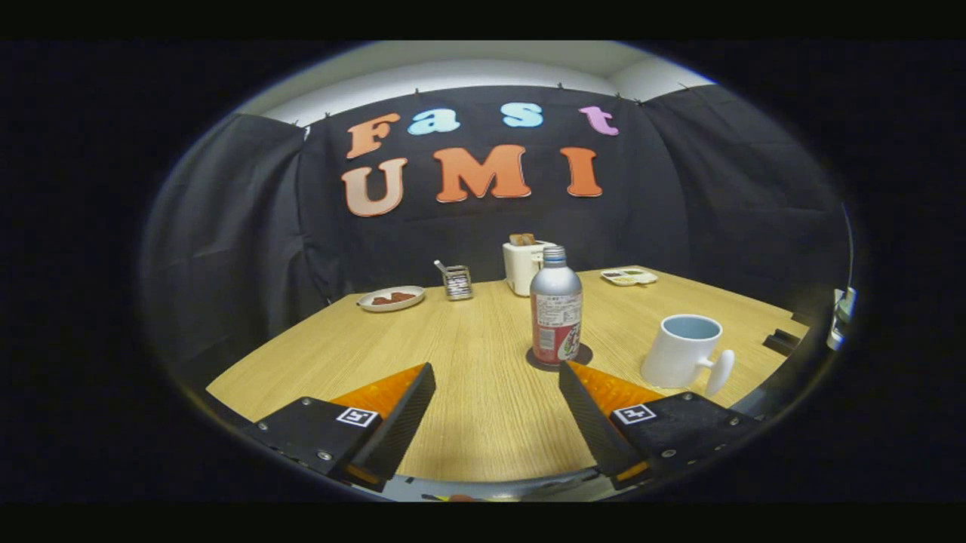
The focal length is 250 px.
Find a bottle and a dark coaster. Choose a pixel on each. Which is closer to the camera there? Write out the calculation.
Bottle: pixel (556, 305), depth ≈ 26.6 cm
Dark coaster: pixel (585, 356), depth ≈ 29.7 cm
Compare the depths: 26.6 < 29.7
Answer: bottle
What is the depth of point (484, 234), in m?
0.79
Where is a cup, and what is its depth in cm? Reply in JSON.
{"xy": [683, 351], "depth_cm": 16.8}
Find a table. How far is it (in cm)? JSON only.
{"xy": [468, 362], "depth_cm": 32.9}
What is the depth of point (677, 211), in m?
0.69
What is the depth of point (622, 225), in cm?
74.3
